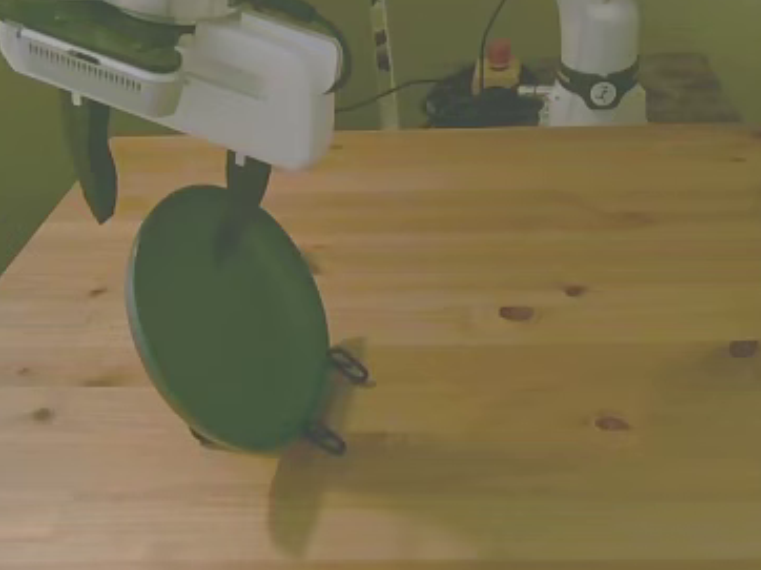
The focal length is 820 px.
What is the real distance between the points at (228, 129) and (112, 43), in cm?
7.8
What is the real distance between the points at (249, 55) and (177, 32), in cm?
3.9
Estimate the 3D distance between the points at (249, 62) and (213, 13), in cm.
3.0
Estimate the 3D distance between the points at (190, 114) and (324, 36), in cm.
9.5
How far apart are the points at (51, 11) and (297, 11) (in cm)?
14.7
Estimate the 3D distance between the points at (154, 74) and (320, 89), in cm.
9.5
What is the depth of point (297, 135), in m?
0.446
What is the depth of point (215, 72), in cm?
44.4
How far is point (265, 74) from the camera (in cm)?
43.3
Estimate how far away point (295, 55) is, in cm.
42.4
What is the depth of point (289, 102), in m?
0.437
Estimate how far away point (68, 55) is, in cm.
46.3
